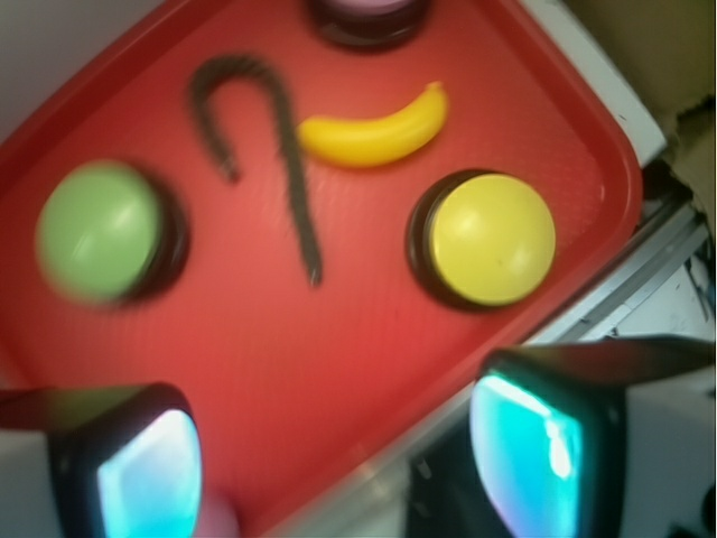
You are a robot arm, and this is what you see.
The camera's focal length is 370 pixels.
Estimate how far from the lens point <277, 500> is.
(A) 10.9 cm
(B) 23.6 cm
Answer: (B) 23.6 cm
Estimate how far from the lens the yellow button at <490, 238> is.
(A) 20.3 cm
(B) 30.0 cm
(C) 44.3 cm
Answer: (A) 20.3 cm
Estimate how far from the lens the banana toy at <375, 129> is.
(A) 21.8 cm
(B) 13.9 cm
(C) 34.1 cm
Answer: (A) 21.8 cm
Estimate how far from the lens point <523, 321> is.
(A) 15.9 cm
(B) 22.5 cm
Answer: (B) 22.5 cm
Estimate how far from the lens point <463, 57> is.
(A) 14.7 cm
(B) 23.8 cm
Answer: (B) 23.8 cm
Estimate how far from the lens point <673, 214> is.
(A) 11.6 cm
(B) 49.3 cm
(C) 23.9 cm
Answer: (C) 23.9 cm
